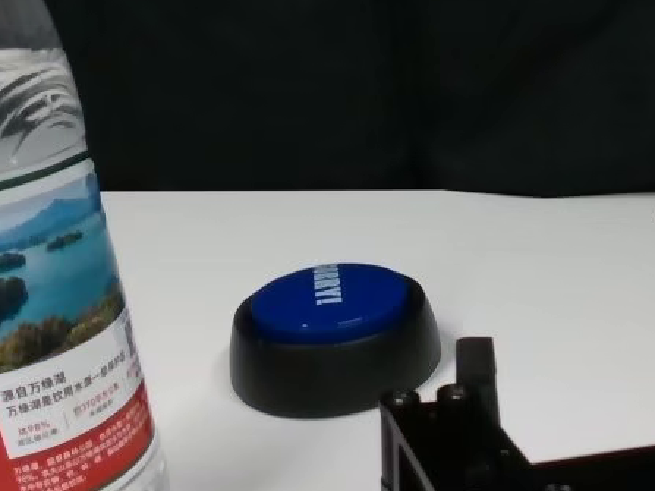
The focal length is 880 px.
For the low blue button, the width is 8.4 centimeters.
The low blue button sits 33.2 centimeters from the camera.
